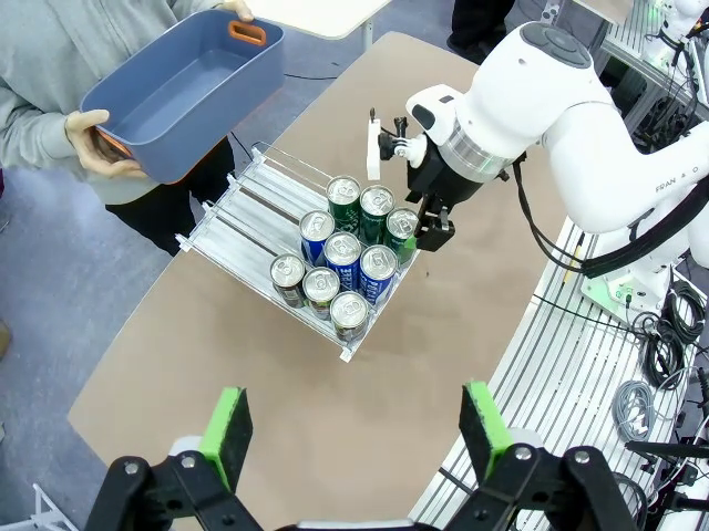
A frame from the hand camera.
[request] distance from camera to pixel (x=274, y=320)? (Unit: cm)
[reply] 65.9 centimetres.
[request] Is the gap between the camera and pixel (x=469, y=178) smaller than 89 centimetres? (Y/N)
[reply] Y.
[request] Of the two, pixel (x=49, y=206) and pixel (x=366, y=376), which is closest to the camera?
[reply] Pixel (x=366, y=376).
[request] In this image, which is closer: pixel (x=420, y=480) or pixel (x=447, y=481)?
[reply] Pixel (x=420, y=480).
[request] How much is the distance from pixel (x=366, y=376) to pixel (x=49, y=206)? (Unit: cm)
[reply] 215.3 centimetres.
